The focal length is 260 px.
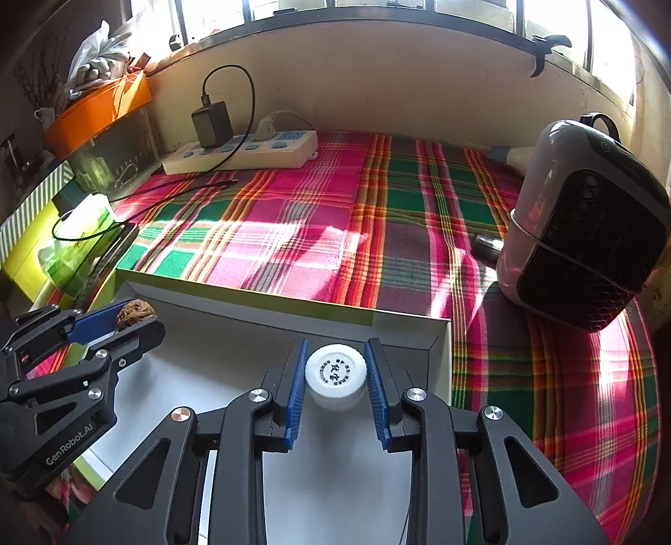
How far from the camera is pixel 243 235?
0.697ft

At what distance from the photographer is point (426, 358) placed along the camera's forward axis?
0.135 m

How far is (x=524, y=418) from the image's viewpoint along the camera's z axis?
4.12 inches

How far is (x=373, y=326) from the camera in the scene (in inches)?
5.12

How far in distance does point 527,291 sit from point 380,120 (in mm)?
329

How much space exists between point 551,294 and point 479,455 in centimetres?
12.2

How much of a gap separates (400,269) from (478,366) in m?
0.086

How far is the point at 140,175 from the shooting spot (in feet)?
1.207

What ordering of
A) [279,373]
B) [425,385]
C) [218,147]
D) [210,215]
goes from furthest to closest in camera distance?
[218,147]
[210,215]
[425,385]
[279,373]

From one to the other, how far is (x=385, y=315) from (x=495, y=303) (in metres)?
0.095

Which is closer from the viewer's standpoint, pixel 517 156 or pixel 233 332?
pixel 233 332

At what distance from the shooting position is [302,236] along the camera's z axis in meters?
0.208

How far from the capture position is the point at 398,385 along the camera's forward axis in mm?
82

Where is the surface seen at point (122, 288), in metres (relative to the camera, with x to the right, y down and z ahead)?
(-0.176, 0.006, 0.161)

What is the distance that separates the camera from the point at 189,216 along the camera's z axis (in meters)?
0.246

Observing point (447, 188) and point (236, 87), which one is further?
point (236, 87)

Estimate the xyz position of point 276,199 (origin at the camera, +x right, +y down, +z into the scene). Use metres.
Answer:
(-0.056, -0.080, 0.240)

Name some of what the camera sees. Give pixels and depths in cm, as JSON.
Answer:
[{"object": "plaid tablecloth", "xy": [335, 218], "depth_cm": 22.0}]
